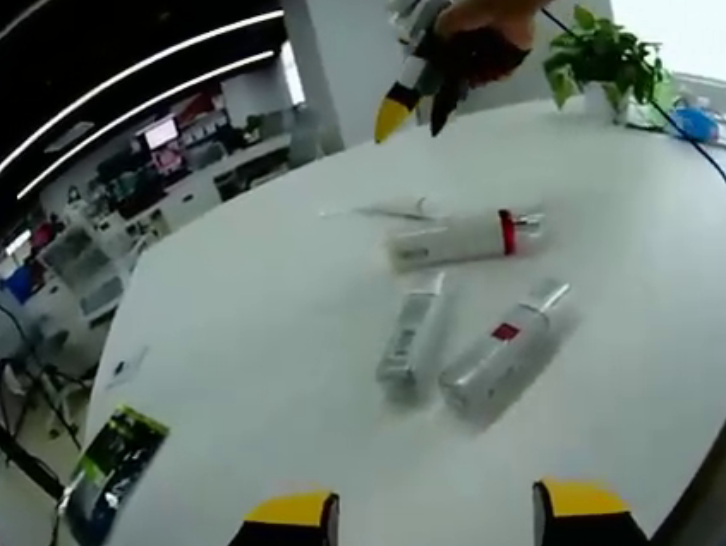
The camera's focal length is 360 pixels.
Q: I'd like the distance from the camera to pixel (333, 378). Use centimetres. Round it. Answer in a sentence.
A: The camera is separated from pixel (333, 378) by 27 cm.
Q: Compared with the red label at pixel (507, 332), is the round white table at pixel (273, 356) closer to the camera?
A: no
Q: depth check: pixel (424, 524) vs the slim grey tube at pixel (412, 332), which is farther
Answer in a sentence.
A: From the camera's viewpoint, the farther of pixel (424, 524) and the slim grey tube at pixel (412, 332) is the slim grey tube at pixel (412, 332).
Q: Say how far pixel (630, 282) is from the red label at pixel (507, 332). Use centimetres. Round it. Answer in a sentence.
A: Pixel (630, 282) and the red label at pixel (507, 332) are 15 cm apart.
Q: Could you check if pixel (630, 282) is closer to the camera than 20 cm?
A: no
